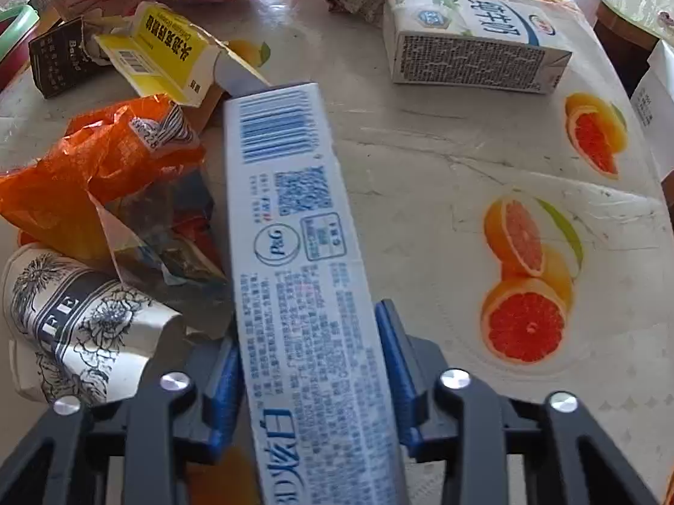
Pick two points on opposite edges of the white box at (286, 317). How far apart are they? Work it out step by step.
Physical size ≈ 3.5 cm
Edges: (238, 325), (371, 303)
Size in the image = sqrt((371 - 238)^2 + (325 - 303)^2) = 135 px
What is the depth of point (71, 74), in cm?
21.4
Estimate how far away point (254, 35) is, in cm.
23.4
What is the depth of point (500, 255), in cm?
14.6
